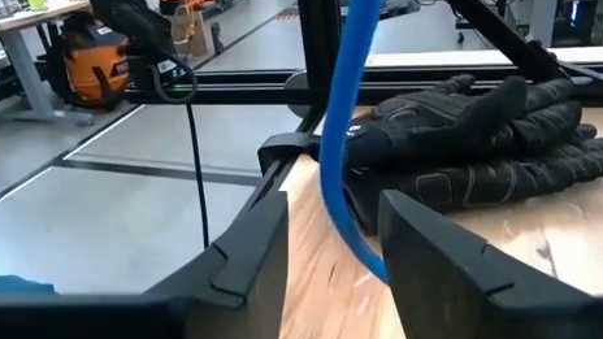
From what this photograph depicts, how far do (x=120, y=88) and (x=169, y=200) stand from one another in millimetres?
1422

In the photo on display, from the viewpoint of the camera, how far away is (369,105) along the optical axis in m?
0.456

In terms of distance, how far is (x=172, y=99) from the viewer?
1.716ft

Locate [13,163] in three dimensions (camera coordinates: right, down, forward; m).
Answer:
(-1.641, -0.038, 2.353)

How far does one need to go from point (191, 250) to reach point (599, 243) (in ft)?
4.533

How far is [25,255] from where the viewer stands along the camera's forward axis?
159.2 cm

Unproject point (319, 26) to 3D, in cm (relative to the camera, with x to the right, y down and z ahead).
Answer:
(1.8, -14.8, 42.5)

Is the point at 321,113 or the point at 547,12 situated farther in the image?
the point at 547,12

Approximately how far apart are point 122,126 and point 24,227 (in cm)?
96.4

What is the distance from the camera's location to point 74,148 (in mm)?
2388

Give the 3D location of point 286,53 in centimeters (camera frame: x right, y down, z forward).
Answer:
(-12.6, -96.3, 343.9)

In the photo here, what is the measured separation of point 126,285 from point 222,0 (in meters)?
3.838

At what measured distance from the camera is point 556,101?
0.336 metres

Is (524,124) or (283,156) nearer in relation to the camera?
(524,124)

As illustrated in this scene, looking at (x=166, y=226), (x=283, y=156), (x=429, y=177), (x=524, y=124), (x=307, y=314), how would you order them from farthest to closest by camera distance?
(x=166, y=226) → (x=283, y=156) → (x=524, y=124) → (x=429, y=177) → (x=307, y=314)

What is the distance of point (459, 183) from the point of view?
26.6 cm

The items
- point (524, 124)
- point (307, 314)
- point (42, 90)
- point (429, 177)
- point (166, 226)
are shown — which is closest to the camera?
point (307, 314)

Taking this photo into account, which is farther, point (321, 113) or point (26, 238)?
point (26, 238)

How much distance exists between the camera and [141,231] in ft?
5.329

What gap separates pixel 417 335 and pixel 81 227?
6.130 feet

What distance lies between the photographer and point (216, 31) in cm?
373.2

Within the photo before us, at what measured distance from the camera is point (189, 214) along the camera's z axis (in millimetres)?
1672

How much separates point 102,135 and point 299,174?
246.9 centimetres
